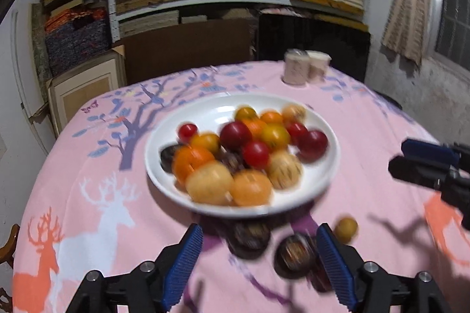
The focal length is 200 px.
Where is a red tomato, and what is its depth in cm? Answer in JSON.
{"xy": [255, 151], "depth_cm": 21.0}
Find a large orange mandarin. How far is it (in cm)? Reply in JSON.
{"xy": [189, 159], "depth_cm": 19.7}
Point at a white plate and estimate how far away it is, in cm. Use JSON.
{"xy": [211, 111], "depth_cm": 33.0}
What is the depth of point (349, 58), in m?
1.31
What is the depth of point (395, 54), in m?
1.12
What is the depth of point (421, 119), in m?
1.12
